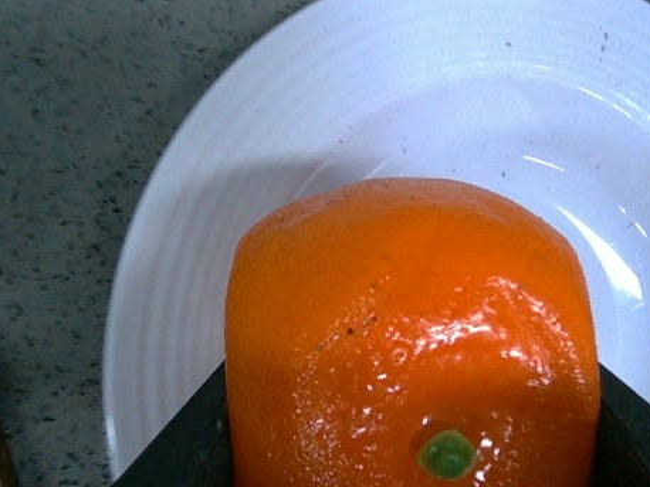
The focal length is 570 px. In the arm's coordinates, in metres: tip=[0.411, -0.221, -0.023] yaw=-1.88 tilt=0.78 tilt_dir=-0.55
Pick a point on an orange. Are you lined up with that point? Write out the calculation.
Orange: at (413, 361)
Going straight down, the gripper lands at: (408, 359)
Offset right in the image ≈ -0.009 m
Offset up in the image ≈ -0.002 m
Image right, in the arm's axes = (cos(yaw), sin(yaw)) = (cos(-1.88), sin(-1.88)) = (-0.304, -0.953)
Image up, in the arm's axes = (-sin(yaw), cos(yaw)) = (0.953, -0.304)
Move = offset right * image right + offset up * image up = -0.009 * (-0.304, -0.953) + (-0.002) * (0.953, -0.304) = (0.001, 0.009) m
Goal = tip + move = (0.411, -0.221) + (0.001, 0.009) = (0.412, -0.212) m
Length of the move = sqrt(0.001^2 + 0.009^2) = 0.009 m
Lined up (within 0.02 m)? 0.009 < 0.02, so yes
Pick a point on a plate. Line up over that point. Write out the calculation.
Plate: at (520, 78)
Going straight down, the gripper lands at: (408, 359)
Offset right in the image ≈ 0.049 m
Offset up in the image ≈ 0.085 m
Image right, in the arm's axes = (cos(yaw), sin(yaw)) = (cos(-1.88), sin(-1.88)) = (-0.304, -0.953)
Image up, in the arm's axes = (-sin(yaw), cos(yaw)) = (0.953, -0.304)
Move = offset right * image right + offset up * image up = 0.049 * (-0.304, -0.953) + 0.085 * (0.953, -0.304) = (0.066, -0.073) m
Goal = tip + move = (0.411, -0.221) + (0.066, -0.073) = (0.477, -0.294) m
Length of the move = sqrt(0.066^2 + (-0.073)^2) = 0.098 m
Lined up before moving (within 0.02 m)? 0.098 >= 0.02, so no
